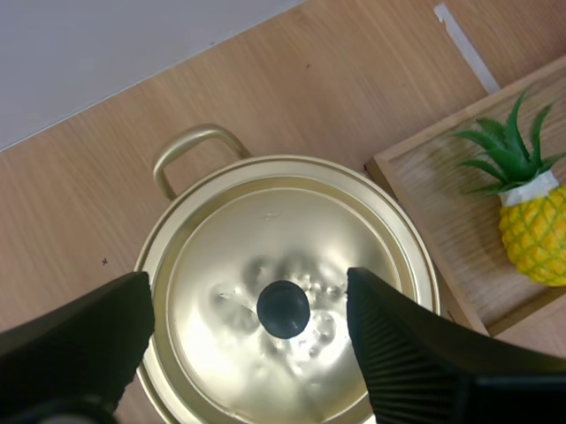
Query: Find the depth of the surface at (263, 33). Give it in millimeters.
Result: 292 mm
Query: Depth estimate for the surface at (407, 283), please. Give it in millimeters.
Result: 195 mm
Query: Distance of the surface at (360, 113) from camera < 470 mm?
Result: yes
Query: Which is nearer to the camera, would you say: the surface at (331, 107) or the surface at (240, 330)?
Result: the surface at (240, 330)
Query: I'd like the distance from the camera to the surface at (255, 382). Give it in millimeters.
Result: 183 mm
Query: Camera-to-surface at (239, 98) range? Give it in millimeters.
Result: 283 mm
